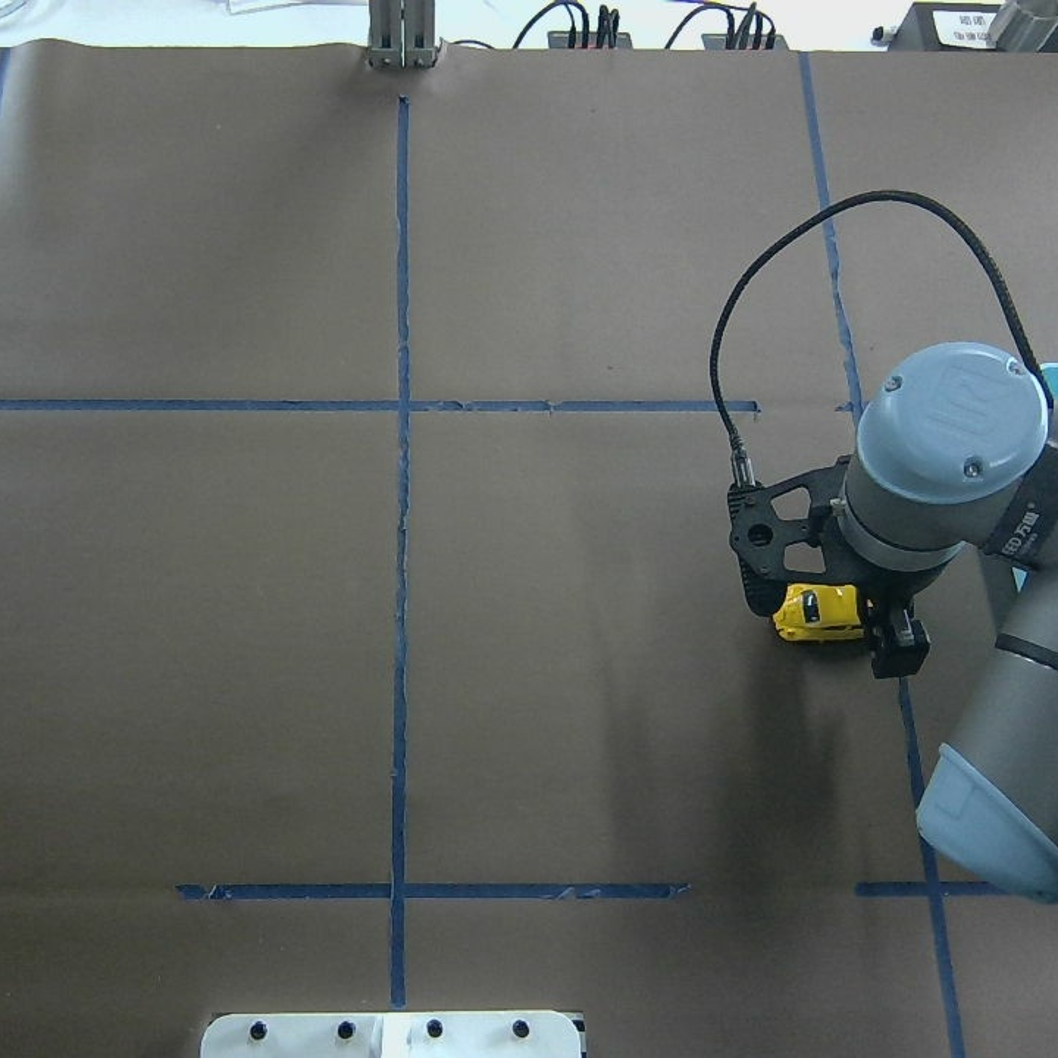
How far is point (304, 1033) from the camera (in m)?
0.707
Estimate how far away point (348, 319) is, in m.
0.931
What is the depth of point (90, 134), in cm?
99.5
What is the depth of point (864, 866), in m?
0.765
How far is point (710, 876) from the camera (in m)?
0.762
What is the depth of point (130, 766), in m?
0.789
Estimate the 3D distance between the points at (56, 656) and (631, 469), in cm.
49.7
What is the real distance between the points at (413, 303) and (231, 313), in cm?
16.6
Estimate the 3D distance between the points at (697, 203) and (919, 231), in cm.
21.0
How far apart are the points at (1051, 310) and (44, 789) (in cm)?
96.0
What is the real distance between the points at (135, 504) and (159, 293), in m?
0.207
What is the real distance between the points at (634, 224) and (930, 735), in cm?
51.8
